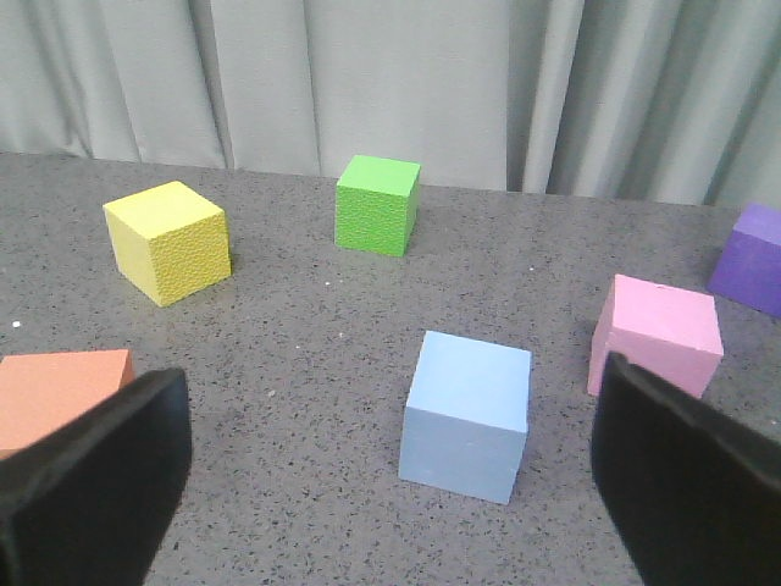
If a robot mixed up left and right and fetched what it thought was the left one of the green cube @ (375,188) and the pink cube @ (663,326) in this image, which would it bring, the green cube @ (375,188) or the pink cube @ (663,326)?
the pink cube
If something were placed exactly halfway between the pink cube @ (663,326) and the yellow cube @ (169,232), would it appear to the right of the pink cube @ (663,326)?
no
So that the arms' paths don't cross, which object should the left-hand arm in the image handle, the yellow cube @ (169,232) or the green cube @ (375,188)?
the yellow cube
